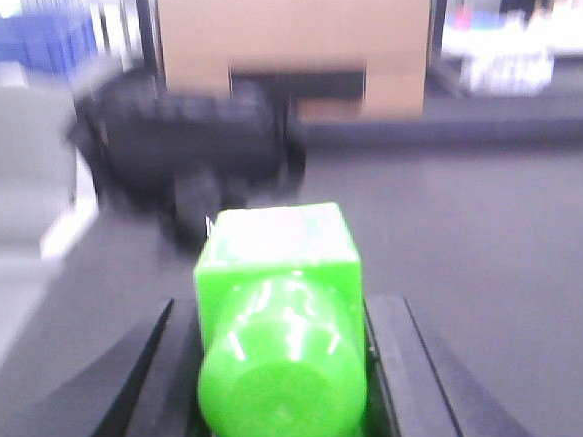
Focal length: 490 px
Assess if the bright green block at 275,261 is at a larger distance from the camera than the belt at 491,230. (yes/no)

No.

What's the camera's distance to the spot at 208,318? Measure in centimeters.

9.5 cm.

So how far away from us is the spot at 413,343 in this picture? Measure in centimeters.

9.2 cm.

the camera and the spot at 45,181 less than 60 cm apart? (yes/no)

No.

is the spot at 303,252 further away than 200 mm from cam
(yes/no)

No.

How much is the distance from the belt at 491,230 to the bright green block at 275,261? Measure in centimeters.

64.6 cm.

